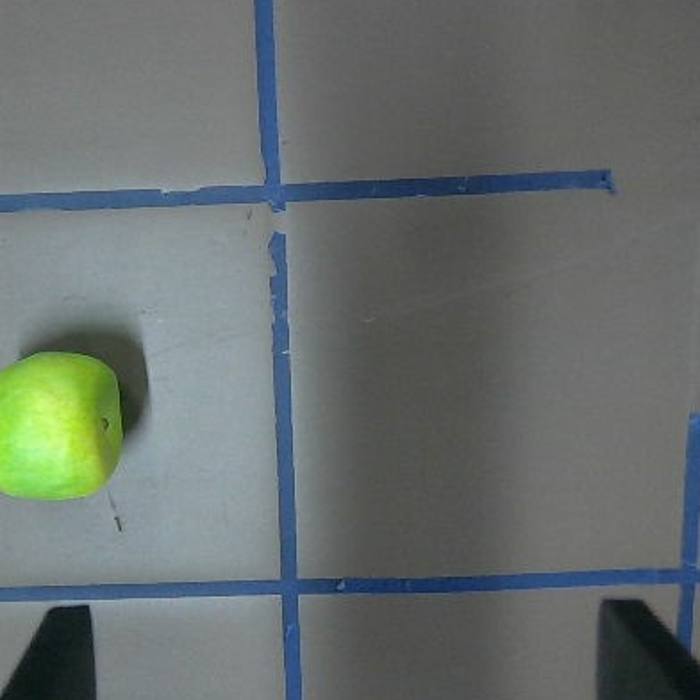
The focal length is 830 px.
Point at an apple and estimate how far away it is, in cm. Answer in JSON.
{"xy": [47, 416], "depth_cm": 41.2}
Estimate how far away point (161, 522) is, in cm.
49.9
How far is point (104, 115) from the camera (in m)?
0.45
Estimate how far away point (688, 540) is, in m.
0.49
